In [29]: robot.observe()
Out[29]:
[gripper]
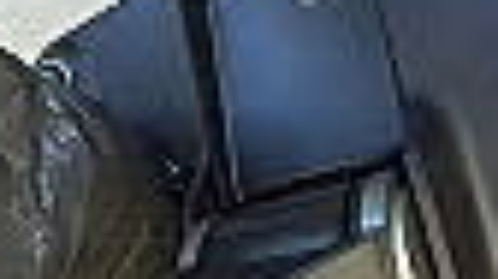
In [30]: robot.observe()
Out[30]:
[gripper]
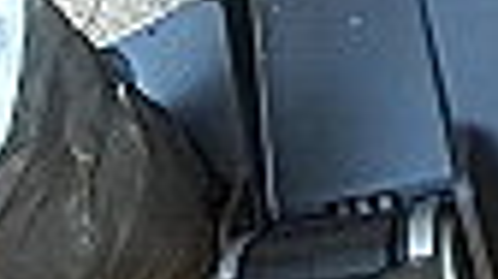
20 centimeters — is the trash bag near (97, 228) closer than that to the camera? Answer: no
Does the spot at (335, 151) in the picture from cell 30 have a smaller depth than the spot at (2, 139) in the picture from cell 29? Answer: no
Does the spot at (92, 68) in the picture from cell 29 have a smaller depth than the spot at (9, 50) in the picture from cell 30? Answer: no
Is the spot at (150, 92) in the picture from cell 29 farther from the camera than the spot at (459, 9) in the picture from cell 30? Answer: yes
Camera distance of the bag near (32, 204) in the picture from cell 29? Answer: 34.7 centimeters
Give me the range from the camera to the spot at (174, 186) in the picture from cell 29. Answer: 48.3 centimeters
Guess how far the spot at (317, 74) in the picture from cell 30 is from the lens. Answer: 49.5 centimeters
